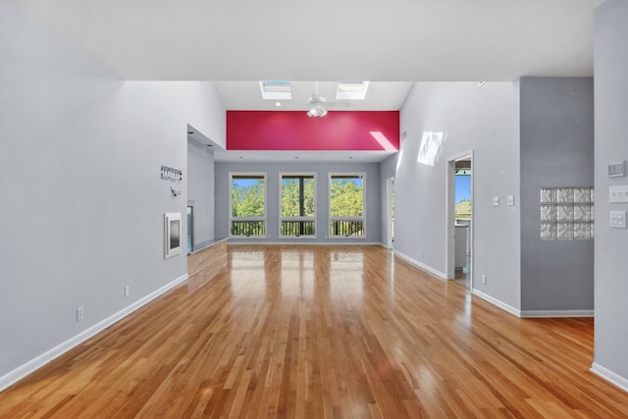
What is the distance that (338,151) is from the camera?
383 inches

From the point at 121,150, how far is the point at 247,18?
7.39ft

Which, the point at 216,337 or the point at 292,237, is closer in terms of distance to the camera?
the point at 216,337

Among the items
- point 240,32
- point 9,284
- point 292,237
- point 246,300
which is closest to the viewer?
point 9,284

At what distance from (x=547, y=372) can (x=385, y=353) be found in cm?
122

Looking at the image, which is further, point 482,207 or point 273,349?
point 482,207

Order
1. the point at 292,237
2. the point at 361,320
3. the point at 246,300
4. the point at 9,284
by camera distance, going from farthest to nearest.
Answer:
the point at 292,237 → the point at 246,300 → the point at 361,320 → the point at 9,284

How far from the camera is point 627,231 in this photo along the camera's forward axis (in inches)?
99.4

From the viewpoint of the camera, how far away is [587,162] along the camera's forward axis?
4.19 meters

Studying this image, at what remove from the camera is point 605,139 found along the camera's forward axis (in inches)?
107

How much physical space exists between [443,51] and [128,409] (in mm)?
3843

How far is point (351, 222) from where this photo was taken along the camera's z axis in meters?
12.1

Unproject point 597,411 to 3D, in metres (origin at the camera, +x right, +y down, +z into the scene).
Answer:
(1.75, 1.25, 2.21)

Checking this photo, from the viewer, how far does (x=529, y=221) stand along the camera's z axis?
4191 millimetres

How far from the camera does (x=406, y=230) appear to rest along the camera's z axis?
8852mm

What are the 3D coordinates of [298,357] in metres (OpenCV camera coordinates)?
(-0.13, 1.24, 2.99)

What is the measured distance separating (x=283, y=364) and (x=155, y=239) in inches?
120

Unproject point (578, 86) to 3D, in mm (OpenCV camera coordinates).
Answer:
(3100, -1438, 4211)

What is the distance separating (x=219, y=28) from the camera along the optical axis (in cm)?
304

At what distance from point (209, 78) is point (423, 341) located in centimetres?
362

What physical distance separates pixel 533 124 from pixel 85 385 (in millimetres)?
5007

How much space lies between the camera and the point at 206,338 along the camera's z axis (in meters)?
3.46

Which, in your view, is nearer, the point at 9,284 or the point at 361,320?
the point at 9,284
